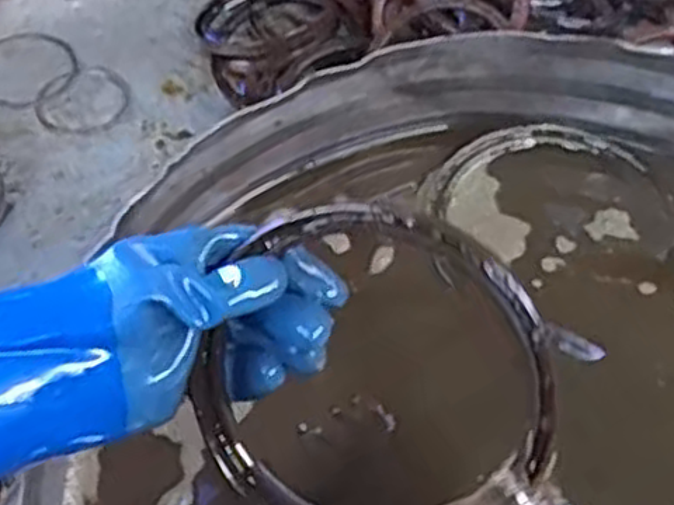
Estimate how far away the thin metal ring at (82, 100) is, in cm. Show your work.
Endpoints: (34, 100), (131, 100)
True size ≈ 11.1 cm
Size in pixels = 131 - 34 = 97 px
Focal length ≈ 930 px
Depth = focal length × true size / size in pixels = 930 × 11.1 / 97 = 106.4 cm
